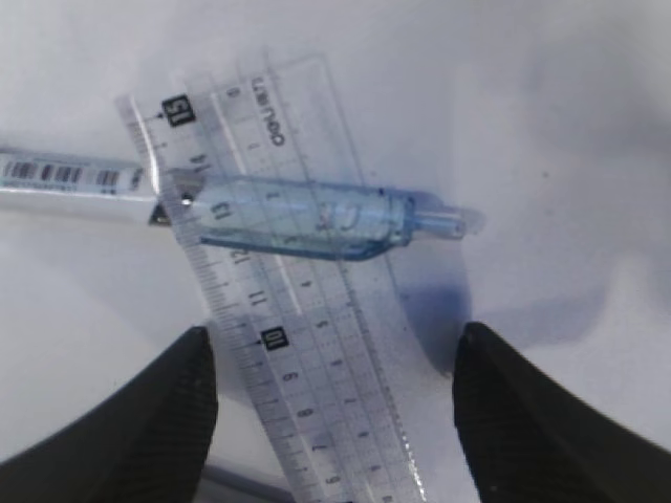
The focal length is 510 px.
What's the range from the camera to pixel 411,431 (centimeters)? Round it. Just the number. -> 13
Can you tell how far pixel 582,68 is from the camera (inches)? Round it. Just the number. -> 4
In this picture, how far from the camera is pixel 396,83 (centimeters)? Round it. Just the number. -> 10
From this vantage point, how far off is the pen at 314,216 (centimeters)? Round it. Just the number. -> 10
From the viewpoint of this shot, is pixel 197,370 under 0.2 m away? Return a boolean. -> true
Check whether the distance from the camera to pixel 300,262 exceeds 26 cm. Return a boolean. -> false
